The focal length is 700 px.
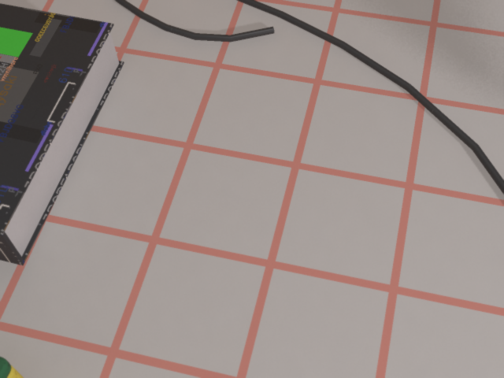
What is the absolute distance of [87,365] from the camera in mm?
270

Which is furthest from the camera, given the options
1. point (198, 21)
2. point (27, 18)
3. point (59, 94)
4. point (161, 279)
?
point (198, 21)

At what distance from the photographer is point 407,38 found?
14.05 inches

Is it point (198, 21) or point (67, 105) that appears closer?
point (67, 105)

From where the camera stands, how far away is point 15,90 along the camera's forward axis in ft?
1.022

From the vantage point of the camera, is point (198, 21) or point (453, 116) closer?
point (453, 116)

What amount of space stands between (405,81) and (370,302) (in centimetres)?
11.5

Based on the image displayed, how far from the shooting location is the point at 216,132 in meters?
0.329

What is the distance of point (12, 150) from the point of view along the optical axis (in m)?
0.293

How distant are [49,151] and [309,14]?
15.6 centimetres

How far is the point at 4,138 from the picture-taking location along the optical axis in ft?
0.975

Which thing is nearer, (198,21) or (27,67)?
(27,67)

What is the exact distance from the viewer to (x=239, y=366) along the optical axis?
268 mm

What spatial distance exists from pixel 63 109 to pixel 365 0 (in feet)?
0.561

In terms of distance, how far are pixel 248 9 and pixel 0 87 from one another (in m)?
0.135

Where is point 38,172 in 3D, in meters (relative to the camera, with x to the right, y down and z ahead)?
(-0.090, -0.007, 0.294)

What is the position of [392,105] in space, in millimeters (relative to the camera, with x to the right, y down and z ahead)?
(67, -40, 334)

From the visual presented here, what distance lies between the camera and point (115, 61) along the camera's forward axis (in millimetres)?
348

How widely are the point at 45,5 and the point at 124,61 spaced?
64 millimetres

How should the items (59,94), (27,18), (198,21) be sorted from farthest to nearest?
(198,21) > (27,18) > (59,94)

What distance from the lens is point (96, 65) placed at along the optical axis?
1.076ft

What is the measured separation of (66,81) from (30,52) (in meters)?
0.027

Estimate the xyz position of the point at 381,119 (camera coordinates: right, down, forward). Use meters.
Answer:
(0.061, -0.033, 0.330)
